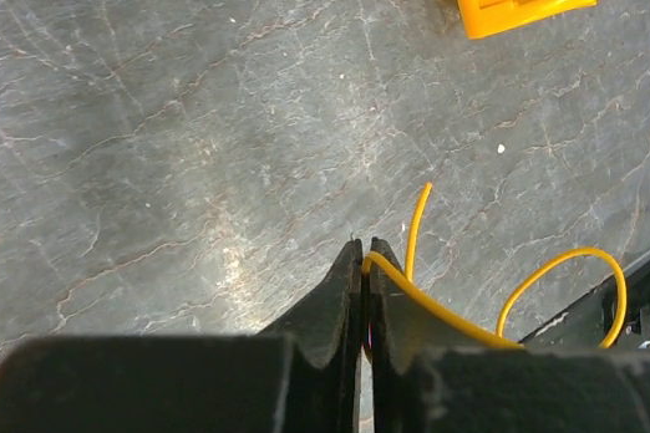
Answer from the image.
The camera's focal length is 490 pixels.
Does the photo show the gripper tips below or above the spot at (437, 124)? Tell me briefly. The gripper tips appear below the spot at (437, 124) in the photo.
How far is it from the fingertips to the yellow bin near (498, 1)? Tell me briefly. 184mm away.
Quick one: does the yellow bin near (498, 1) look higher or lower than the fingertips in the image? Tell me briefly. The yellow bin near (498, 1) is higher in the image.
